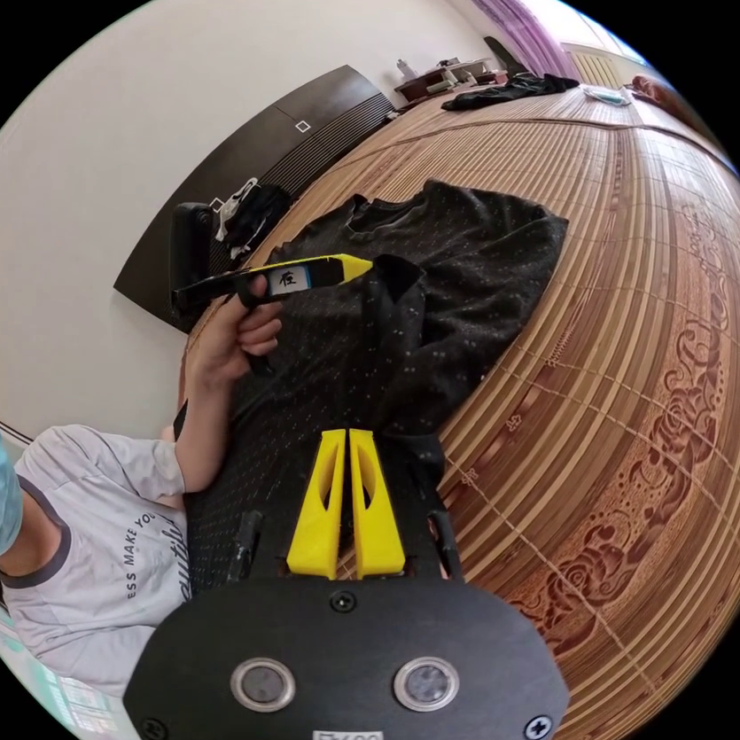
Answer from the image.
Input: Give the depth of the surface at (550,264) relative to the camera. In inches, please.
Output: 7.0 inches
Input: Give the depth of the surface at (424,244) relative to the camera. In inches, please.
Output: 11.7 inches
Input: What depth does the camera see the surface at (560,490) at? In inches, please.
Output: 4.0 inches
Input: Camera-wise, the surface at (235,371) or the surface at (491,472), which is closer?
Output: the surface at (491,472)
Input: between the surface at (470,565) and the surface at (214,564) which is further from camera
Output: the surface at (214,564)
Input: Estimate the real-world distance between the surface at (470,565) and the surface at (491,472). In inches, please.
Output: 2.4 inches
